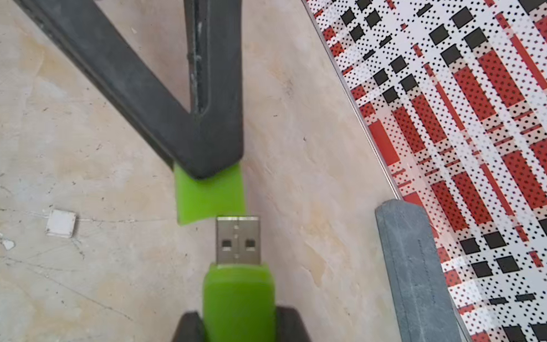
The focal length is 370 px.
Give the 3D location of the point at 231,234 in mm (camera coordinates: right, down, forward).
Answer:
(-11, 15, 96)

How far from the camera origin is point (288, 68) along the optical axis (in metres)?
0.511

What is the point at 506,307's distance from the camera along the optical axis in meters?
0.542

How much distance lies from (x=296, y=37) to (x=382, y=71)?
0.147 metres

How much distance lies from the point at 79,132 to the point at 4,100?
5.9 centimetres

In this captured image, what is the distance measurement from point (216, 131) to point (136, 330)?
233 mm

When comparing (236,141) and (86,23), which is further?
(236,141)

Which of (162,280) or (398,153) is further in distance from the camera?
(398,153)

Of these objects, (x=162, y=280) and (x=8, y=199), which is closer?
(x=8, y=199)

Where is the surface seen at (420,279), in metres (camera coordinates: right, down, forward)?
(0.163, 0.111, 0.456)

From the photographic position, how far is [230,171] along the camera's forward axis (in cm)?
10.0

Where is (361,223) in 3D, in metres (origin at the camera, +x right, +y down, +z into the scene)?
(0.105, 0.057, 0.482)

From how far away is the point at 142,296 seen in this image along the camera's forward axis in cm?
28.6

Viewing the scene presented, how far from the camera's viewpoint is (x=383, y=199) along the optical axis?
528mm

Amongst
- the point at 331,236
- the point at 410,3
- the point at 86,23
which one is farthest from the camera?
the point at 410,3

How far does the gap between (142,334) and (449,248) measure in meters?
0.460

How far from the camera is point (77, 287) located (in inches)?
10.20

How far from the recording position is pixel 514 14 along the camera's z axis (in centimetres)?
45.9

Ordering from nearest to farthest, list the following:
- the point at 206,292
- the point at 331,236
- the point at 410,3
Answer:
the point at 206,292 < the point at 331,236 < the point at 410,3

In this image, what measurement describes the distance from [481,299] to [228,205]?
1.863 feet

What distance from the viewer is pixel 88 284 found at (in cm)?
26.4

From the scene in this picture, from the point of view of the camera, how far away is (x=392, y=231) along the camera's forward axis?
0.475 meters

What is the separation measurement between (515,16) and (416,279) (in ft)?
1.021
